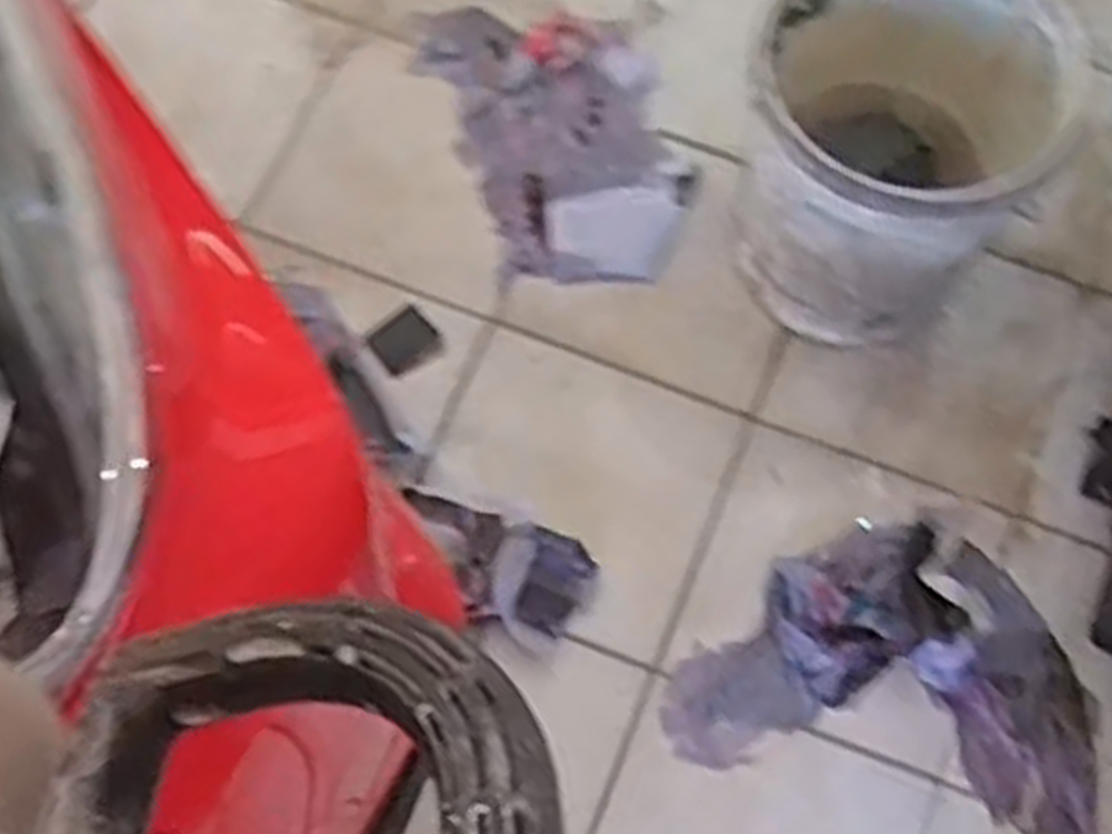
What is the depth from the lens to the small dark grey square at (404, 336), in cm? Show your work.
Edge pixels: (378, 364), (431, 321)
Physical size across the line of sight ≈ 7.4 cm
Apparent size = √((431 - 378)² + (364 - 321)²) = 68 px
Focal length ≈ 1300 px
Depth = focal length × physical size / apparent size = 1300 × 7.4 / 68 = 141.5 cm
